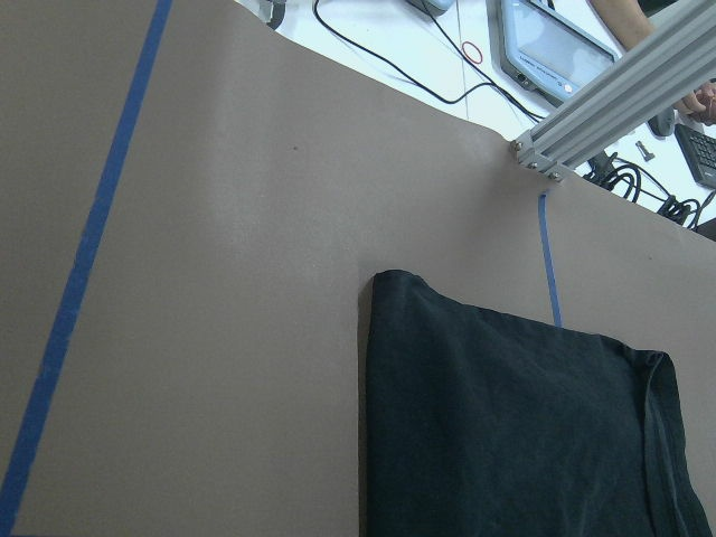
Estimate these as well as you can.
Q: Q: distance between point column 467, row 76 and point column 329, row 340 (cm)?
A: That's roughly 56.7 centimeters.
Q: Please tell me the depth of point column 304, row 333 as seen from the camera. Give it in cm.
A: That's 35.5 centimeters.
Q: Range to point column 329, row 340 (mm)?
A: 363 millimeters or so.
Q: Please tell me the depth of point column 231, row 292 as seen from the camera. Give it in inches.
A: It's about 13.3 inches away.
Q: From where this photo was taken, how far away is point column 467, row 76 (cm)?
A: That's 77.9 centimeters.
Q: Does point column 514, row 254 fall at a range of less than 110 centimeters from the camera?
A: yes
